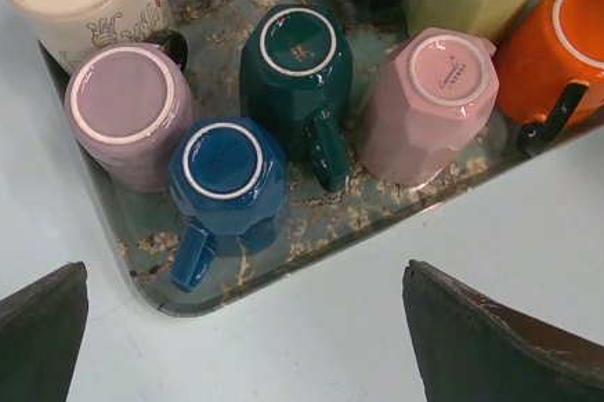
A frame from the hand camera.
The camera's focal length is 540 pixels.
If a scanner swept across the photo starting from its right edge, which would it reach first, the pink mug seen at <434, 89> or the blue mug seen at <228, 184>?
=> The pink mug.
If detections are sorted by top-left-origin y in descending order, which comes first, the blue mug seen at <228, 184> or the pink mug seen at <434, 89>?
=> The blue mug.
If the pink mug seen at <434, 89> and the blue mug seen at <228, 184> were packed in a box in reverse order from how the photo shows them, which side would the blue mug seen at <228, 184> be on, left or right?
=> Right.
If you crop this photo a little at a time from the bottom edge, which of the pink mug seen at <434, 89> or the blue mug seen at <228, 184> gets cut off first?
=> The blue mug.
